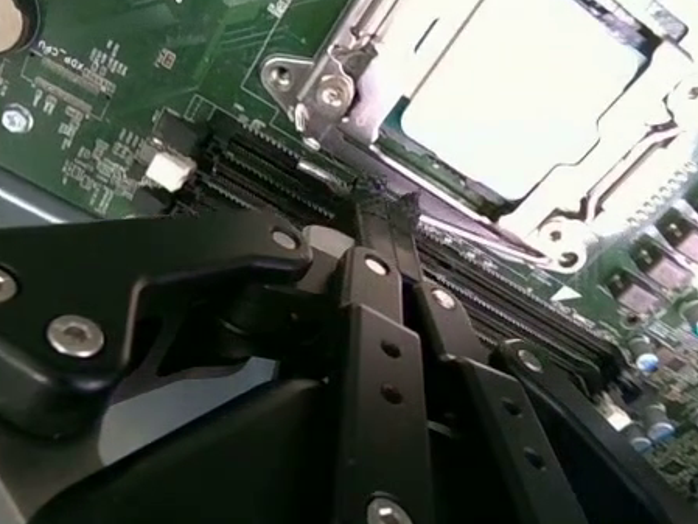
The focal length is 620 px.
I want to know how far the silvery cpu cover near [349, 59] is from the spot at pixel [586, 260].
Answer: roughly 8.8 cm
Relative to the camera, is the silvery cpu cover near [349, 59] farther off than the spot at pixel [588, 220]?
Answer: no
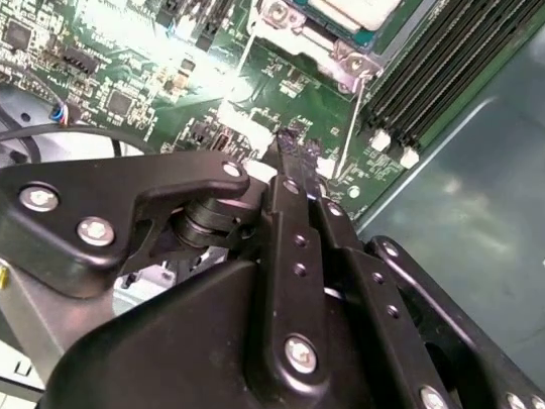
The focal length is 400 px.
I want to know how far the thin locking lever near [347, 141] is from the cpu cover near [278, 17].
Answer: roughly 7.9 cm
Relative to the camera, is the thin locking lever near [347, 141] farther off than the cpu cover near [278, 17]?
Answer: yes
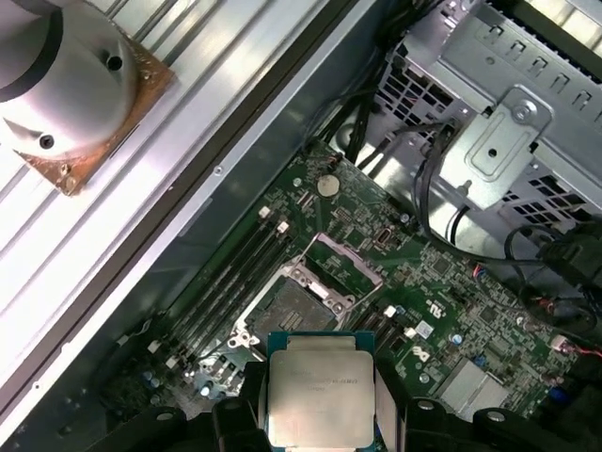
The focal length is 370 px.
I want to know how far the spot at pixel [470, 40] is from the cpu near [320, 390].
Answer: roughly 25.2 cm
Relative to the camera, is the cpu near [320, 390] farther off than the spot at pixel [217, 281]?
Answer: no
